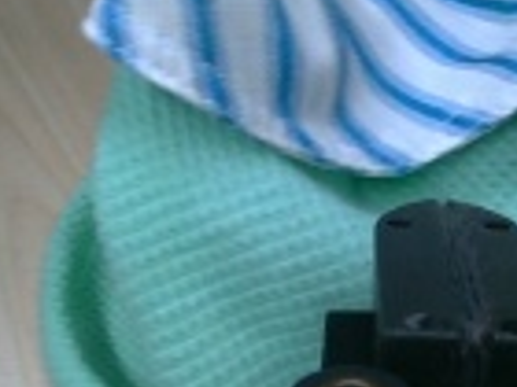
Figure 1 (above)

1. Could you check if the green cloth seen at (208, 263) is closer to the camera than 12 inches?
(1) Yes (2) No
(1) Yes
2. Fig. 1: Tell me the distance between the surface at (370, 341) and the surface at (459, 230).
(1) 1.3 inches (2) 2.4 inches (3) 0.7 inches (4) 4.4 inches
(3) 0.7 inches
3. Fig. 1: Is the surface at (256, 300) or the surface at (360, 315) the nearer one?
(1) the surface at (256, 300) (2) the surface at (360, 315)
(2) the surface at (360, 315)
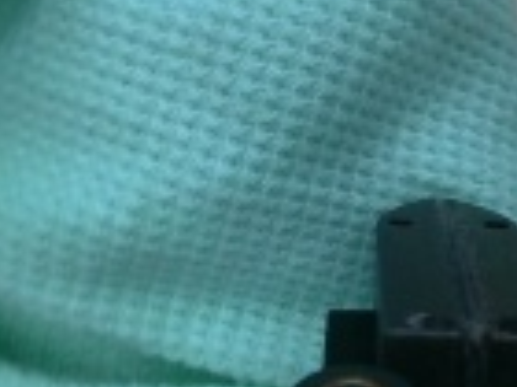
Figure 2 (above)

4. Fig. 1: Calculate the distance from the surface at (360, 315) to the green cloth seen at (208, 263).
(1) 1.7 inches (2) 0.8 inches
(1) 1.7 inches
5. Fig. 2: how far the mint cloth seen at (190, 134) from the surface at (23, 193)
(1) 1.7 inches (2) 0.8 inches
(2) 0.8 inches
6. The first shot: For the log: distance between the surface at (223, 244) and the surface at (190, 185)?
0.6 inches
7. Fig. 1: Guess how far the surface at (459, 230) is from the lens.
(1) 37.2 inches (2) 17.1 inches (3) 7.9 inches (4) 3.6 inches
(4) 3.6 inches
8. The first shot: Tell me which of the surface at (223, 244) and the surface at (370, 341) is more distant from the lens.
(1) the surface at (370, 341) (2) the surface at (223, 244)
(2) the surface at (223, 244)
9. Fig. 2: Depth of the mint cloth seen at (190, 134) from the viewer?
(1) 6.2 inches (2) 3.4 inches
(2) 3.4 inches
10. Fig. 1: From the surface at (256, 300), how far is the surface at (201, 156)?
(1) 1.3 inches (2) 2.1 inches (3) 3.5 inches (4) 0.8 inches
(1) 1.3 inches
